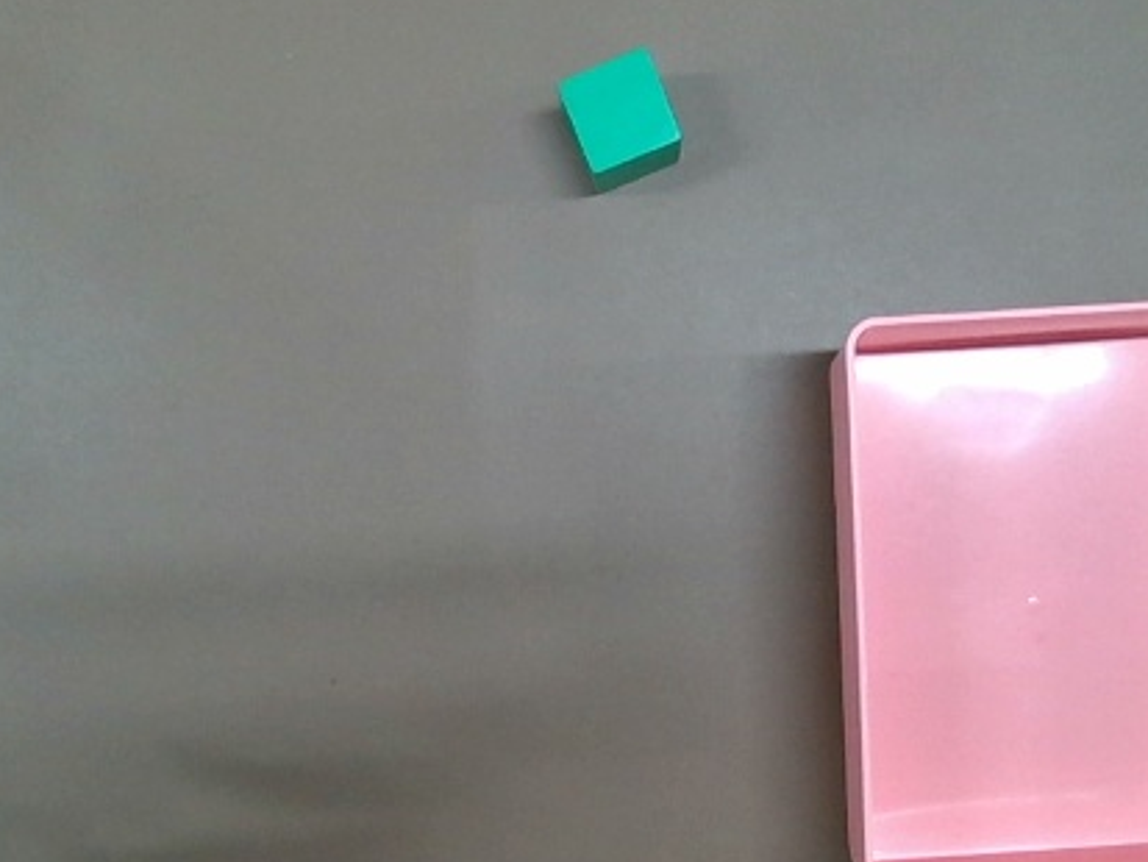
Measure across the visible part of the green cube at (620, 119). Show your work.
Actual size ~ 5.0 cm
Opposite edges: (575, 137), (668, 102)
Apparent size = sqrt((668 - 575)**2 + (137 - 102)**2) = 99 px
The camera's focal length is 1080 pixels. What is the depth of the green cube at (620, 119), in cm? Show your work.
Distance from the camera = focal length * actual size / apparent size = 1080 * 5.0 / 99 = 54.5 cm
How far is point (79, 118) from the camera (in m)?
0.587
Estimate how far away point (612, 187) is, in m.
0.590
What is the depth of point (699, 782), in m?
0.639
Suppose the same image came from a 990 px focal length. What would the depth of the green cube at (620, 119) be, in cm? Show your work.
Distance from the camera = focal length * actual size / apparent size = 990 * 5.0 / 99 = 50.0 cm
